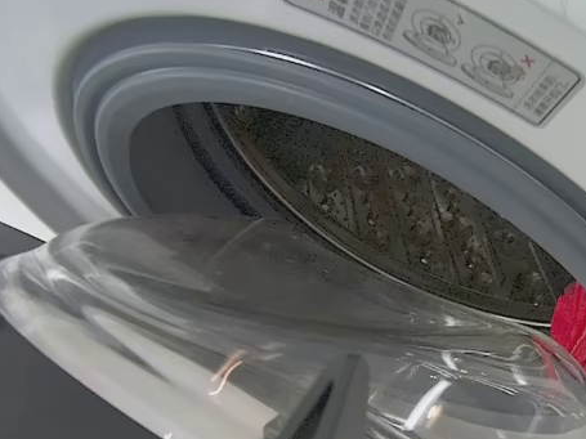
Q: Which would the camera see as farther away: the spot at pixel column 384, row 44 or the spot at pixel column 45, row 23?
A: The spot at pixel column 45, row 23
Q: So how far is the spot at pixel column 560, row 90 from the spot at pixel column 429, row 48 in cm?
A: 3.8cm
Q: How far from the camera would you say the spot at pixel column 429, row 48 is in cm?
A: 17.1cm
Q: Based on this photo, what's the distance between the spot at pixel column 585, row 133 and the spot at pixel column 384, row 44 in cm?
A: 6.1cm
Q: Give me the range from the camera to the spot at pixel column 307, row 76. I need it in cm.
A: 20.9cm
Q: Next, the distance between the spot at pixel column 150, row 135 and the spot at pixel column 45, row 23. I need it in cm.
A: 11.3cm
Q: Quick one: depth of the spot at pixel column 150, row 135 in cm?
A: 37.7cm
